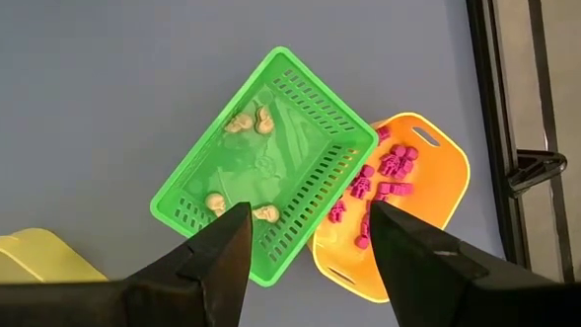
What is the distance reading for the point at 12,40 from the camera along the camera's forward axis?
0.229 metres

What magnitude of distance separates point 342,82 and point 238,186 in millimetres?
139

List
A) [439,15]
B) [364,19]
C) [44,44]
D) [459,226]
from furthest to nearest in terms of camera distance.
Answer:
[459,226], [439,15], [364,19], [44,44]

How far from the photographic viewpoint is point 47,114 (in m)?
0.240

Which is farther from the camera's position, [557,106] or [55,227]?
[557,106]

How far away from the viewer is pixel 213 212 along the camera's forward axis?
27.7 centimetres

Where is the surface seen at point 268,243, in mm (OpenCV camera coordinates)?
(-19, 70, 282)

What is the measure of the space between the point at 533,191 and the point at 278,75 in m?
0.337

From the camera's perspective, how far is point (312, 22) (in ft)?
0.969

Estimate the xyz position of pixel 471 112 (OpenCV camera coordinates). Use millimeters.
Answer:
(197, -56, 359)

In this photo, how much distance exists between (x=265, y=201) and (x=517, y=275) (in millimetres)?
243

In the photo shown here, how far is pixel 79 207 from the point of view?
0.252 metres

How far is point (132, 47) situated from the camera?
25.3 centimetres

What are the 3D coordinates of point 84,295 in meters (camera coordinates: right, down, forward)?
(-0.023, 0.015, 0.035)

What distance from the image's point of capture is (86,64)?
9.63 inches

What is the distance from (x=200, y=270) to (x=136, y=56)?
244mm

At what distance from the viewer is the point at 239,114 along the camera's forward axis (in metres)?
0.273

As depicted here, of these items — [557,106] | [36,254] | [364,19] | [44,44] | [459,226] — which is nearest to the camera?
[36,254]

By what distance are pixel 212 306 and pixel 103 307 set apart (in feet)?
0.102

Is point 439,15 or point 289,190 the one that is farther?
point 439,15

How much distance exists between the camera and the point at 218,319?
0.068 metres

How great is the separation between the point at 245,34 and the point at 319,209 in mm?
162

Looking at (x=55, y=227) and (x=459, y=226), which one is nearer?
(x=55, y=227)
